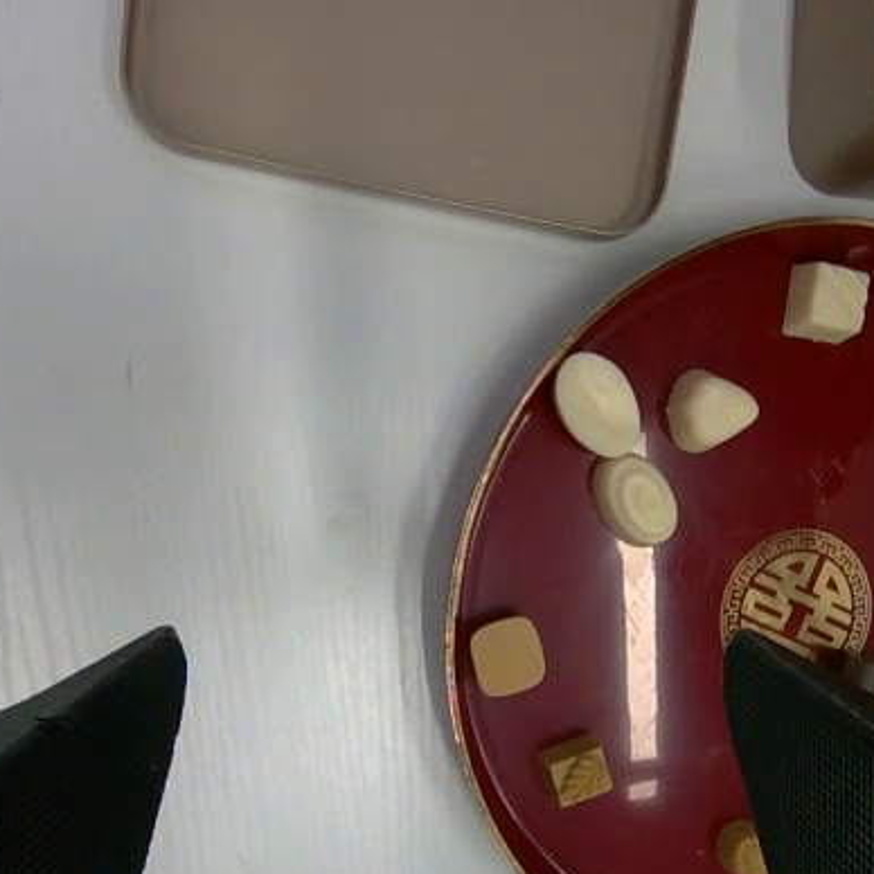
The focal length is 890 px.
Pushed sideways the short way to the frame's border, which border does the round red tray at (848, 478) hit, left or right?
right
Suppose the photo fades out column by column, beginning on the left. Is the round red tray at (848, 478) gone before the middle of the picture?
no
